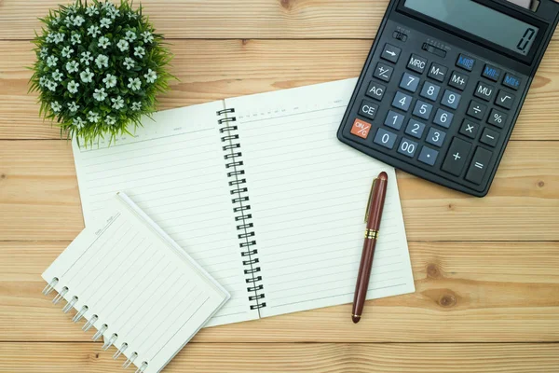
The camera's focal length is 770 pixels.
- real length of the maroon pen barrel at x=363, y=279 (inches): 3.0
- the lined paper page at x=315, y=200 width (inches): 5.5
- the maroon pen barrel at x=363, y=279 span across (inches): 0.4
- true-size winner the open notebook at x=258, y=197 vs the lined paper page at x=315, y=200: open notebook
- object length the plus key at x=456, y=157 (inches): 1.3
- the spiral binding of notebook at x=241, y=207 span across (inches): 0.6
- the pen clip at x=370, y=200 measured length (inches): 1.7
